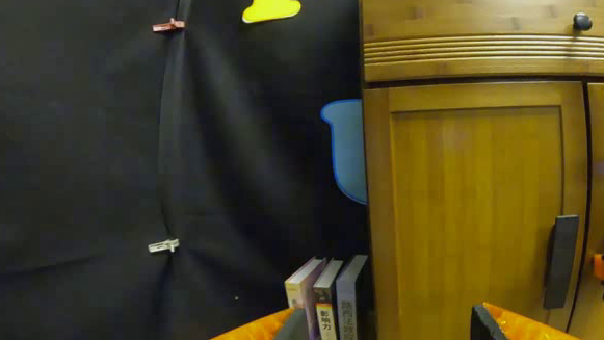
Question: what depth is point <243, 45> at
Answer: 0.922 metres

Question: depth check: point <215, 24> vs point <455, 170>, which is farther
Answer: point <215, 24>

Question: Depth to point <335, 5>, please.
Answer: 0.844 metres

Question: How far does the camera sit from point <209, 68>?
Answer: 0.942 metres

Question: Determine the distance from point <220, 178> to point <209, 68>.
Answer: 0.372 metres

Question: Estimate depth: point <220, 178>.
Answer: 0.976 metres

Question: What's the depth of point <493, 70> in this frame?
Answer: 0.328 metres

